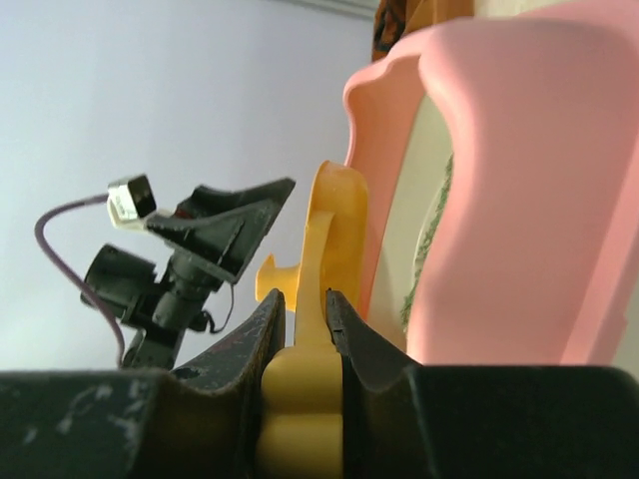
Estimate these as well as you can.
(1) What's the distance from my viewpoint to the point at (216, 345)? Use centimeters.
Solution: 9 cm
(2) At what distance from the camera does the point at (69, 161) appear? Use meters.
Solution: 0.78 m
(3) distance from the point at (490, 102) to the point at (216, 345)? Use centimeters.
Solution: 13 cm
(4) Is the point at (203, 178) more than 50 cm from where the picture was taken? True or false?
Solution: true
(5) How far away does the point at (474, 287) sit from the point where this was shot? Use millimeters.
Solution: 165 mm
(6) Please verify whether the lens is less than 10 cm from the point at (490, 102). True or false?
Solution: false
